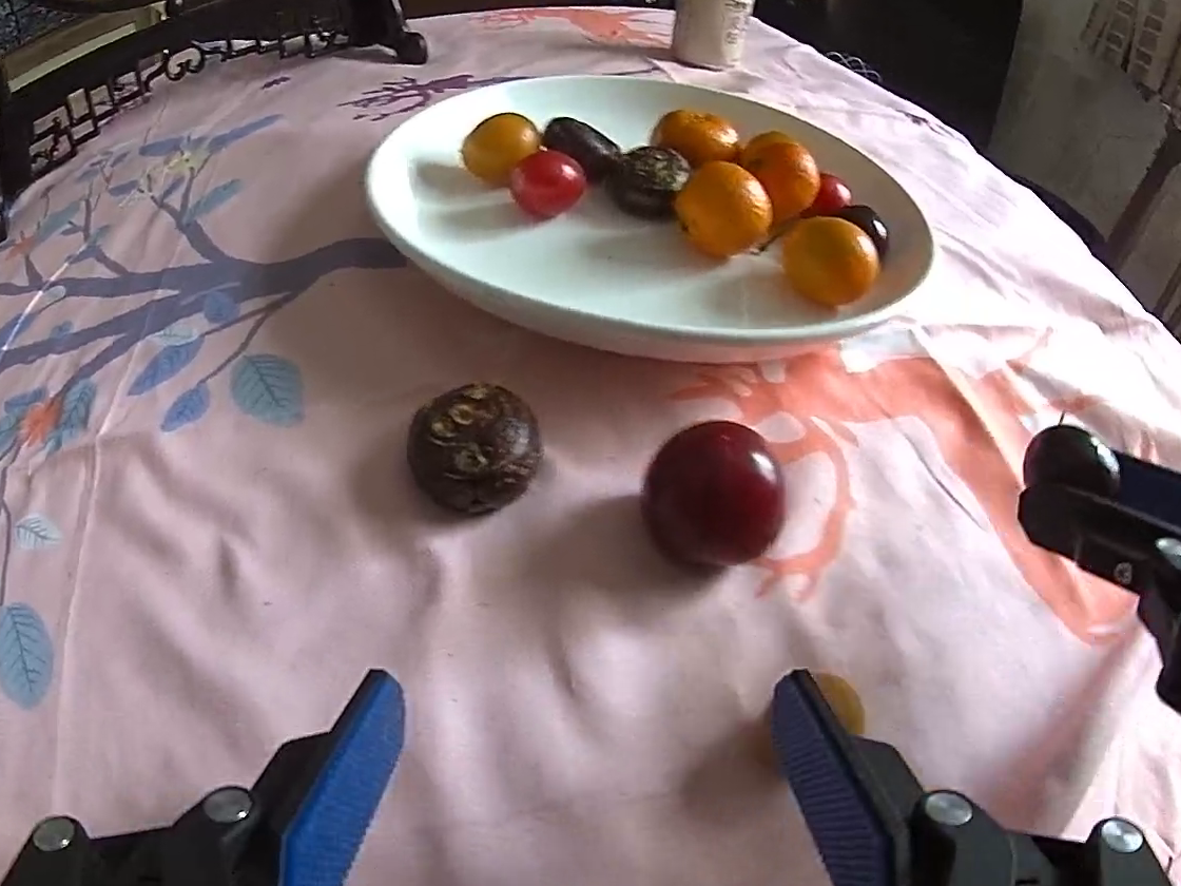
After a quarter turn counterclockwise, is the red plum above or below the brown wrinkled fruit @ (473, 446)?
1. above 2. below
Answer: 1
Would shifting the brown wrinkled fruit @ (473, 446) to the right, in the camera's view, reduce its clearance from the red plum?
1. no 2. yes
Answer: 2
